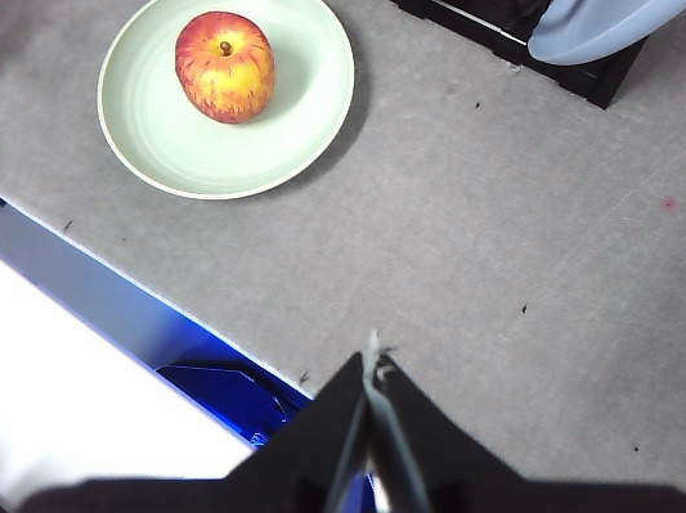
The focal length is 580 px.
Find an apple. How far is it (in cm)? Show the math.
Location: (225, 70)
Endpoints: (225, 12), (225, 122)
Apparent span = 122 - 12 = 110 px
Physical span ≈ 7.6 cm
Depth = focal length · physical span / apparent span = 580 · 7.6 / 110 = 40.1 cm
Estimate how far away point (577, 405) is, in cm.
38.9
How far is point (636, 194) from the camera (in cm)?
42.8
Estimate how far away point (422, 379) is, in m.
0.40
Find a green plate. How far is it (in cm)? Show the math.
Location: (191, 154)
Endpoints: (98, 85), (352, 85)
Apparent span = 352 - 98 = 254 px
Physical span ≈ 19.6 cm
Depth = focal length · physical span / apparent span = 580 · 19.6 / 254 = 44.8 cm
